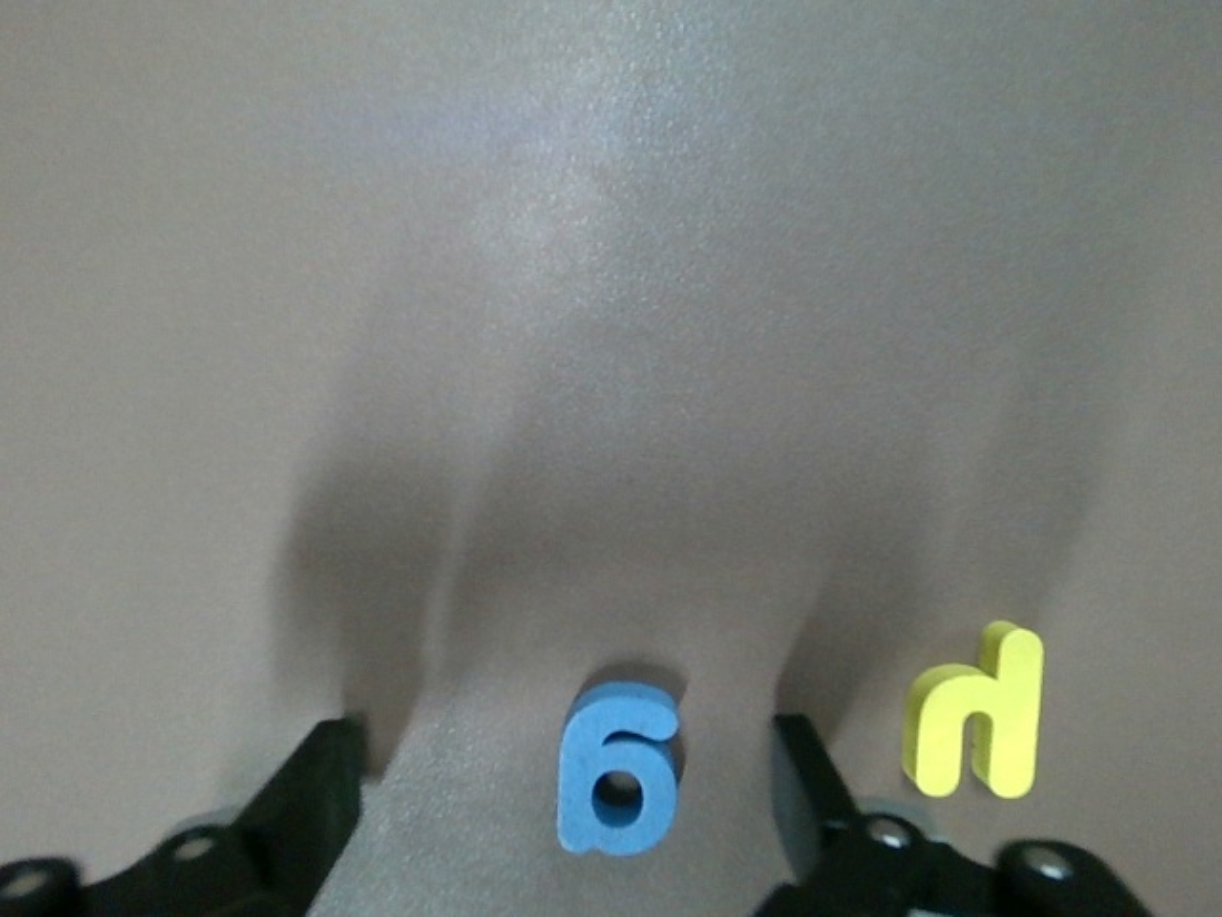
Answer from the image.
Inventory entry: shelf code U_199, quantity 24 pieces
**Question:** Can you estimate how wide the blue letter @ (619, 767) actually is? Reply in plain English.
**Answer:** Roughly 22 millimeters.

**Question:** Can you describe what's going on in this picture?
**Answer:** Two black gripper fingers reach in from the bottom edge over a plain grey surface. A blue piece shaped like a 6 or an upside-down letter a sits between them, and a yellow piece resembling a flipped letter h lies to the right. Soft shadows stretch up the surface, with a bright glare near the top.

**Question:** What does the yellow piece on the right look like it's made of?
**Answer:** Probably foam

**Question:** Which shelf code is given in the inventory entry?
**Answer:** U_199

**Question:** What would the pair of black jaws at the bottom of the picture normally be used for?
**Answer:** They are used to grip and pick up objects.

